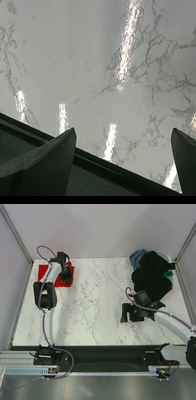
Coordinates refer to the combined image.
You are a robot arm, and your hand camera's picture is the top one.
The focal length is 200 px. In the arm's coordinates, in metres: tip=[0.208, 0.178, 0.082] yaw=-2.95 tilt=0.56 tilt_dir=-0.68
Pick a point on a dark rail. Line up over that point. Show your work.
Dark rail: at (117, 187)
Going straight down, the gripper lands at: (149, 98)
Gap right in the image ≈ -0.045 m
Gap up in the image ≈ -0.152 m
Image right, in the arm's axes = (cos(yaw), sin(yaw)) = (cos(-2.95), sin(-2.95)) = (-0.982, -0.190)
Image up, in the arm's axes = (-sin(yaw), cos(yaw)) = (0.190, -0.982)
Move = gap right × image right + gap up × image up = -0.045 × (-0.982, -0.190) + (-0.152) × (0.190, -0.982) = (0.015, 0.158) m
Goal = tip + move = (0.208, 0.178) + (0.015, 0.158) = (0.223, 0.336) m
Length of the move = √(0.015² + 0.158²) = 0.159 m
Lined up before the move (within 0.02 m)? 0.159 ≥ 0.02, so no
